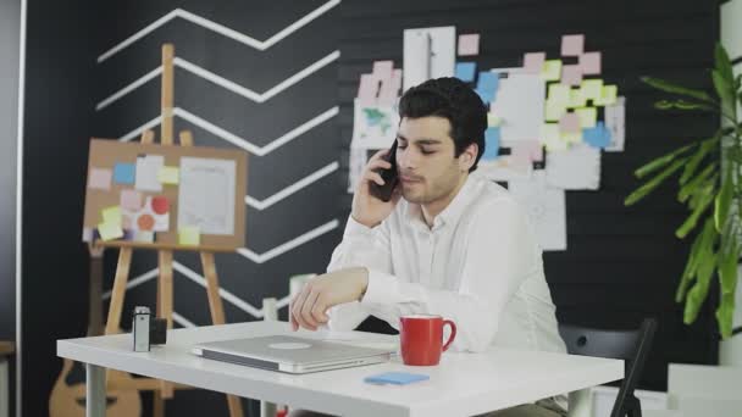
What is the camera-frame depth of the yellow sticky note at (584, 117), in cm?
332.4
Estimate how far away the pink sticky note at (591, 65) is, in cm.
334.2
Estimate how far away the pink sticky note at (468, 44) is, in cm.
357.0
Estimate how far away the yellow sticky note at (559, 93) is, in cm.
338.9
